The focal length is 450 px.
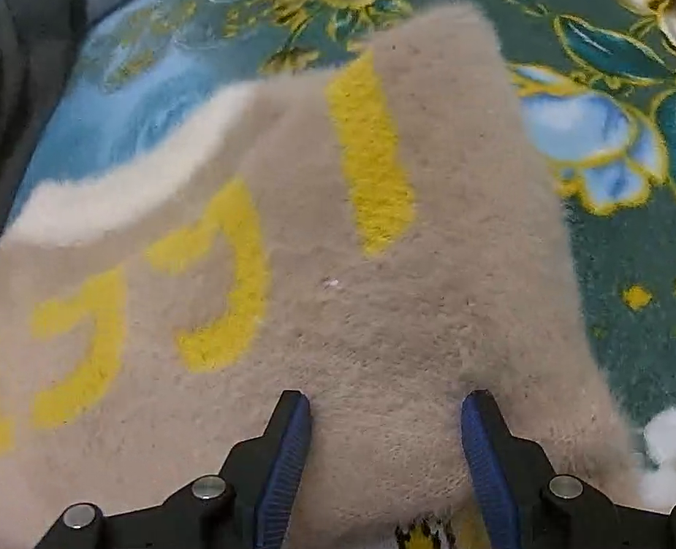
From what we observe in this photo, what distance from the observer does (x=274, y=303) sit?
159mm

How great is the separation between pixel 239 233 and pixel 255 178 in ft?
0.084

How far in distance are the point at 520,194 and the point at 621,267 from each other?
1.77 inches

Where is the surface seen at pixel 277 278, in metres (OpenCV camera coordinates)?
(-0.022, 0.001, 0.162)

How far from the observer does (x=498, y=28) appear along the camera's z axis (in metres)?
0.189

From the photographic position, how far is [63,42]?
0.309m

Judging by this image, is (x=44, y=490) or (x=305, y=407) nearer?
(x=305, y=407)

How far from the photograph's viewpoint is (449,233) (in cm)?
14.8

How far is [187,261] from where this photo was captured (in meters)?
0.182

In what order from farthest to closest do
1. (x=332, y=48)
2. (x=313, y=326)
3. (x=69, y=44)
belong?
(x=69, y=44)
(x=332, y=48)
(x=313, y=326)

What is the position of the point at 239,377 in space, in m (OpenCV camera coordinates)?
(-0.035, 0.036, 0.153)

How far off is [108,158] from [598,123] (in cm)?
26.9

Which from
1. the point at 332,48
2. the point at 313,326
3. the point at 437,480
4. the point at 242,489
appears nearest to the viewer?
the point at 242,489

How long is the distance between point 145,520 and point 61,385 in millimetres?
147

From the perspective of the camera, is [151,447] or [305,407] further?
[151,447]

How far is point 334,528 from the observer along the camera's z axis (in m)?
0.123

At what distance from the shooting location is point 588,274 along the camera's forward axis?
0.134 metres

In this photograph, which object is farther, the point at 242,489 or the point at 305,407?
the point at 305,407

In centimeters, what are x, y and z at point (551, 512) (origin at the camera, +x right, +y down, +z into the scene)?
(3.8, 4.4, 6.7)

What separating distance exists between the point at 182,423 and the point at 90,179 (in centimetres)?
17.7

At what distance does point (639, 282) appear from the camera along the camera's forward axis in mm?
127

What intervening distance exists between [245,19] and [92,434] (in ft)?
0.860

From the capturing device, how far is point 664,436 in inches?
4.19
